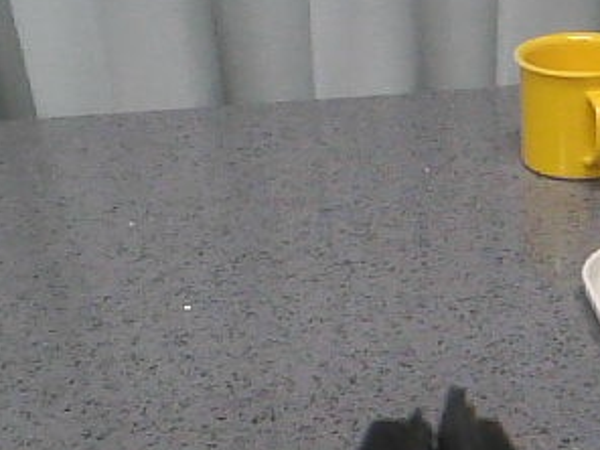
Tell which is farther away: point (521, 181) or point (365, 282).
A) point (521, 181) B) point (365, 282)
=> A
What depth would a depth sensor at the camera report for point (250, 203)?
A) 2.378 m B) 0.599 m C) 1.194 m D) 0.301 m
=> B
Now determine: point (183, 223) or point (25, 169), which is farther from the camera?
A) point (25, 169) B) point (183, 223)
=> A
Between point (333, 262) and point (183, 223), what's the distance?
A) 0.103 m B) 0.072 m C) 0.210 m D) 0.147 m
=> A
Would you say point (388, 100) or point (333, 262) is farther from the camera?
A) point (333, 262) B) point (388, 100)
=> B
